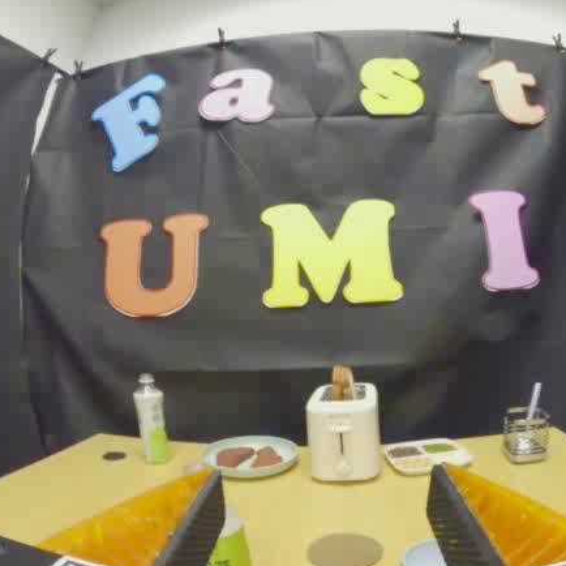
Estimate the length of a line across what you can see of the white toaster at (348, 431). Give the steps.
Actual span ≈ 12.0 cm
Endpoints: (308, 434), (379, 430)
Apparent span = √((379 - 308)² + (434 - 430)²) = 71 px
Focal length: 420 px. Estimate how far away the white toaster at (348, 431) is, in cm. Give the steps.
Depth = focal length · actual span / apparent span = 420 · 12.0 / 71 = 71.0 cm
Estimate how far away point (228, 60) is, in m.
1.114
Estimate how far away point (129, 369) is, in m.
0.994
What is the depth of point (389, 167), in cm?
107.8
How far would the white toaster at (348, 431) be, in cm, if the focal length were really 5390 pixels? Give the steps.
Depth = focal length · actual span / apparent span = 5390 · 12.0 / 71 = 911.0 cm
